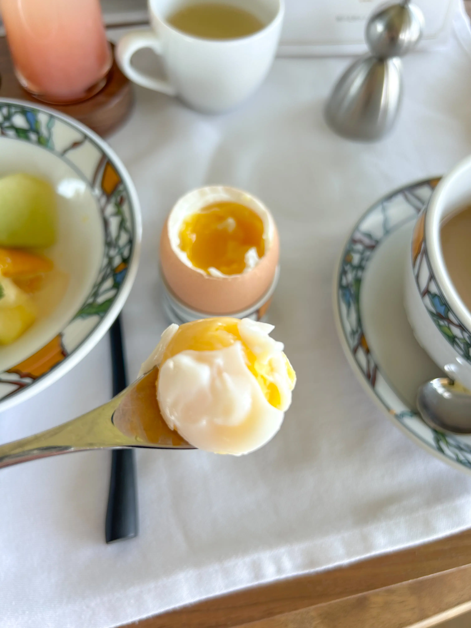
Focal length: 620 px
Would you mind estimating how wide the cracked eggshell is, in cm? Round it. 5
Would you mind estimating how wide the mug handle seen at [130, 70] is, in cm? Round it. 2
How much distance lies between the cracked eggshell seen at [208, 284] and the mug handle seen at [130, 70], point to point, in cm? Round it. 14
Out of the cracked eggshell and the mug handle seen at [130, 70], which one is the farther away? mug handle
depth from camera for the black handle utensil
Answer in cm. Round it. 24
